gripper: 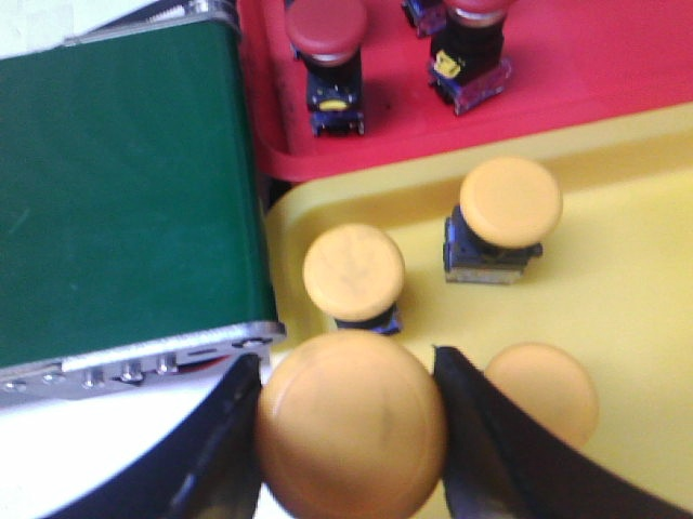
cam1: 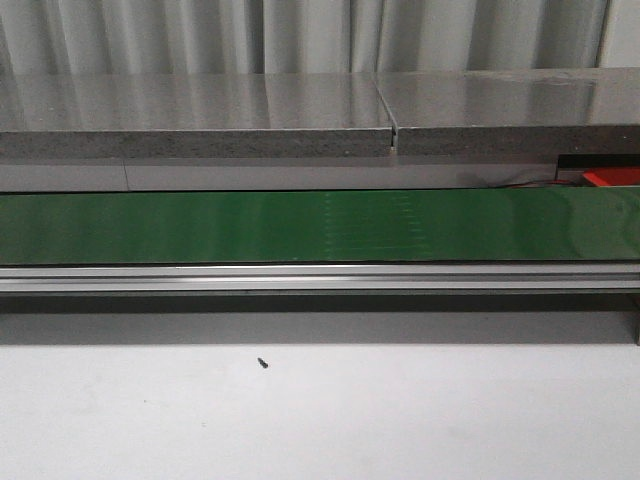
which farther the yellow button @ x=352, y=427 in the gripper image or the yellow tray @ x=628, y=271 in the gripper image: yellow tray
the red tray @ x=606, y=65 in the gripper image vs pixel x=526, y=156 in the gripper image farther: red tray @ x=606, y=65 in the gripper image
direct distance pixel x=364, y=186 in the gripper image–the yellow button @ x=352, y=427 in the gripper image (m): 0.18
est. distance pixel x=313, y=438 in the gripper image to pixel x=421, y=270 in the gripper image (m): 0.19
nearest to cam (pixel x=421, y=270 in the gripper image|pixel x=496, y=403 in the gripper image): pixel x=496, y=403 in the gripper image
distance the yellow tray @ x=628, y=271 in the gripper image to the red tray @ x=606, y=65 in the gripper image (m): 0.13
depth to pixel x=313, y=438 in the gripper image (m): 0.09
